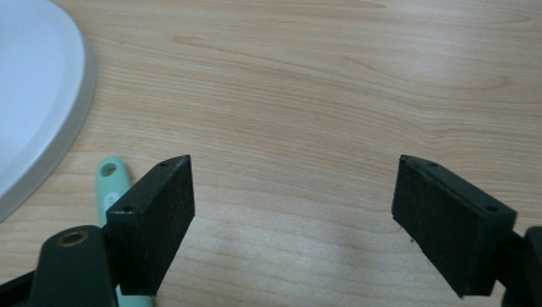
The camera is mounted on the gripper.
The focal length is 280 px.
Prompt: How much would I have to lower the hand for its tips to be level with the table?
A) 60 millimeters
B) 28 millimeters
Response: B

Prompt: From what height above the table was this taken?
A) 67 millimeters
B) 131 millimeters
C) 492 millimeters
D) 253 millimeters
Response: B

